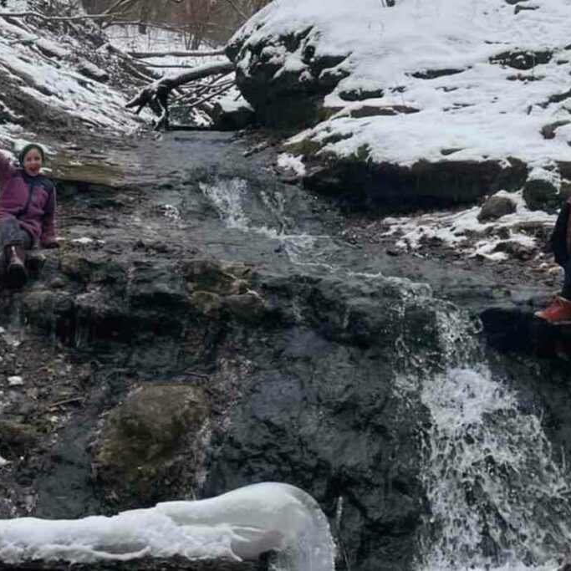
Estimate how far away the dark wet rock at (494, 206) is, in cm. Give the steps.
Edges: (477, 217), (516, 203)
Physical size ≈ 40.8 cm
Size in the image = sqrt((516 - 477)^2 + (217 - 203)^2) = 41 px
Focal length ≈ 800 px
Distance = focal length * physical size / size in the image = 800 * 40.8 / 41 = 796.1 cm
